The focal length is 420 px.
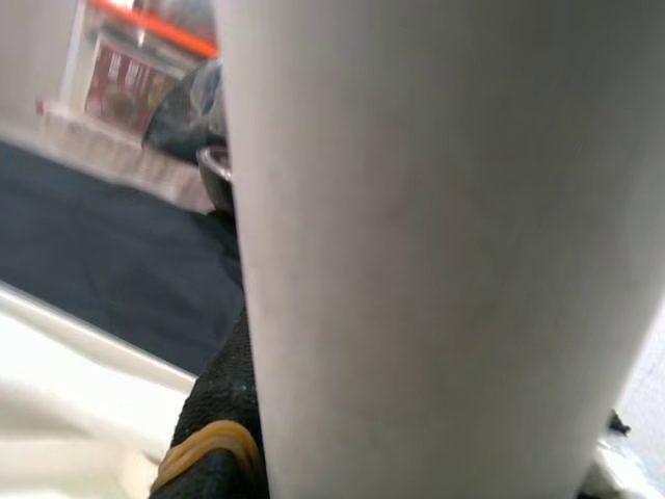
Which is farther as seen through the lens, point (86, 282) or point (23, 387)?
point (86, 282)

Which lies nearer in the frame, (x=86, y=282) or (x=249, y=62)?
(x=249, y=62)

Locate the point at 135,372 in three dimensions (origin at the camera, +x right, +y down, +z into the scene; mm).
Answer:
(-155, 104, 329)

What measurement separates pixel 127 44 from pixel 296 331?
3.532 feet

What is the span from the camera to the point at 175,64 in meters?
0.942

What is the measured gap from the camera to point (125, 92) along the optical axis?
3.145 ft

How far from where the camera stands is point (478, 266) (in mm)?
48

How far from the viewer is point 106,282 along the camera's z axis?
1.476 ft

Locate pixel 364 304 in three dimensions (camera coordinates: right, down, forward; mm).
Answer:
(4, 8, 52)

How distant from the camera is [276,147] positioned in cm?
5.0

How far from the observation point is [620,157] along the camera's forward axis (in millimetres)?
44

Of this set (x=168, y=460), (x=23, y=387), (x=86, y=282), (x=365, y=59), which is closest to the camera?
(x=365, y=59)

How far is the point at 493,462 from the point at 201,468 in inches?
1.72

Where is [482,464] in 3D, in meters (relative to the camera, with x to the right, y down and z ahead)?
(0.022, 0.032, 0.060)

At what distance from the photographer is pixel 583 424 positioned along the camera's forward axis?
2.45 inches

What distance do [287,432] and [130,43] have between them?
107.5cm

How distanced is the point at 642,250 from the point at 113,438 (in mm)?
306

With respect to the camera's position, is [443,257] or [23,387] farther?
[23,387]

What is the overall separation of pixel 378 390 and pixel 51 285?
0.453 metres

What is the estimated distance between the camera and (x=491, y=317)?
5.1cm

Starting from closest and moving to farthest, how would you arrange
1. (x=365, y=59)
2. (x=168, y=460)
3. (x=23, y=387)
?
(x=365, y=59) < (x=168, y=460) < (x=23, y=387)

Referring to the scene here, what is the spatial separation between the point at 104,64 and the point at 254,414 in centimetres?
109.0

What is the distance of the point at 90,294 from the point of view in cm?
42.2
